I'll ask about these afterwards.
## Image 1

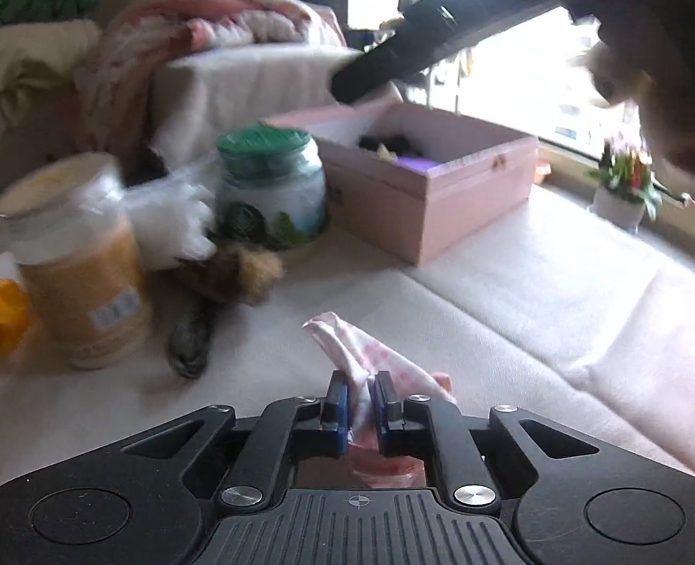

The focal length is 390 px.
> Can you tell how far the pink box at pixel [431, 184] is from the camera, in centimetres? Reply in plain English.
22.4 centimetres from the camera.
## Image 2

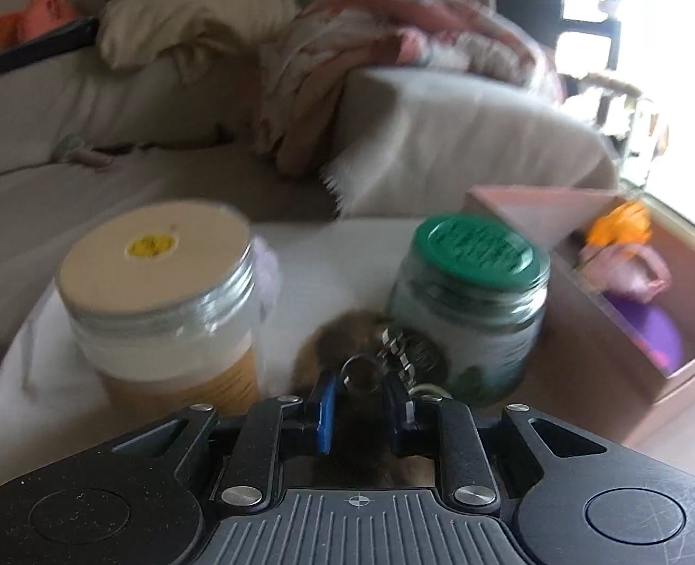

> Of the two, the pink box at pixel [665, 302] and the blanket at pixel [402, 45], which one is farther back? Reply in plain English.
The blanket, I'd say.
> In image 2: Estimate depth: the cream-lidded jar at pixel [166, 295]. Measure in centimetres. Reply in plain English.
Somewhere near 10.3 centimetres.
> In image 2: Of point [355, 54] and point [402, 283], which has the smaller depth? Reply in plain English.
Point [402, 283], it seems.
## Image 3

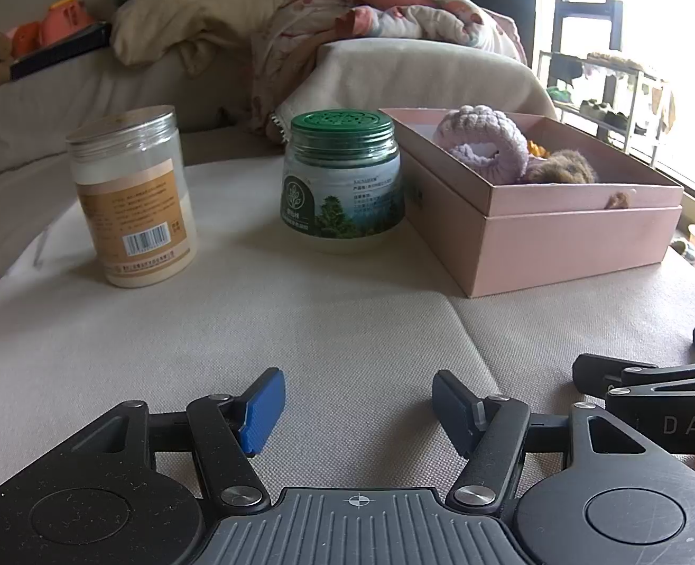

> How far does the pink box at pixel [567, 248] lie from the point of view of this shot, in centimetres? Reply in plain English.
About 21.1 centimetres from the camera.
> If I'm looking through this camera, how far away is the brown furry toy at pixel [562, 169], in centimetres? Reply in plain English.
Around 22.1 centimetres.
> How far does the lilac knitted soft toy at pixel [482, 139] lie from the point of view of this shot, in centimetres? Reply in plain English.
About 27.5 centimetres.
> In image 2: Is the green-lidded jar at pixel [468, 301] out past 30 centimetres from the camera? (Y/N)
N.
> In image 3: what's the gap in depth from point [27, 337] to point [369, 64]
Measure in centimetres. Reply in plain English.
My estimate is 18.3 centimetres.
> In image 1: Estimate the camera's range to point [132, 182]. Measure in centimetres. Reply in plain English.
58.3 centimetres.
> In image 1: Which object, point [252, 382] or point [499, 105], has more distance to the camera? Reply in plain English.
That would be point [499, 105].
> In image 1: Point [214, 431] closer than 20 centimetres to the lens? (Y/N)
Y.
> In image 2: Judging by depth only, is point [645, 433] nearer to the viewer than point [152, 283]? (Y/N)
N.
